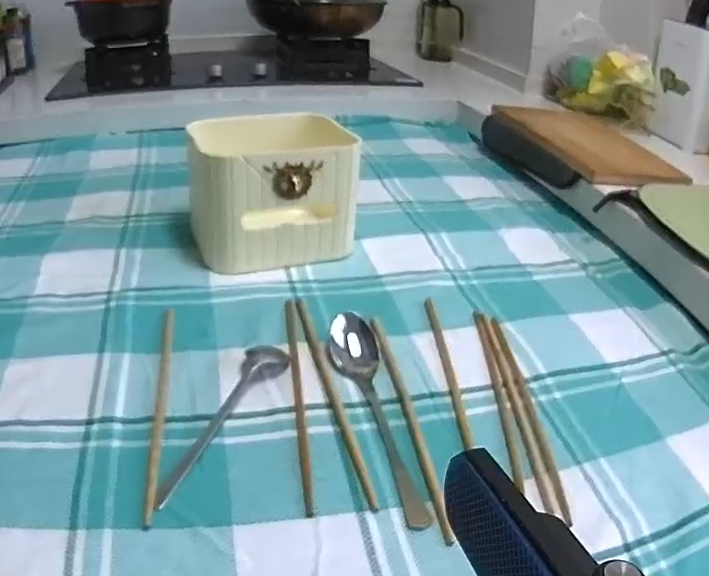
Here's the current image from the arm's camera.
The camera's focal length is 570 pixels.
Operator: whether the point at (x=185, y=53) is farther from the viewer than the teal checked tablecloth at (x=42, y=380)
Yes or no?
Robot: Yes.
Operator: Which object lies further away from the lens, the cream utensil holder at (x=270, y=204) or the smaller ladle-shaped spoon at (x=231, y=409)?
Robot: The cream utensil holder.
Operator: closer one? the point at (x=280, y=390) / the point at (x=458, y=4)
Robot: The point at (x=280, y=390).
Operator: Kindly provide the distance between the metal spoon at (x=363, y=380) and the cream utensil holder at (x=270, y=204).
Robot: 0.195 meters.
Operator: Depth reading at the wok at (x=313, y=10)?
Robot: 1.047 meters.
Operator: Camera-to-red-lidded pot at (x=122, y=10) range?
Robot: 0.976 meters.
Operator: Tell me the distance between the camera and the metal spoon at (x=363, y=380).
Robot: 0.436 meters.
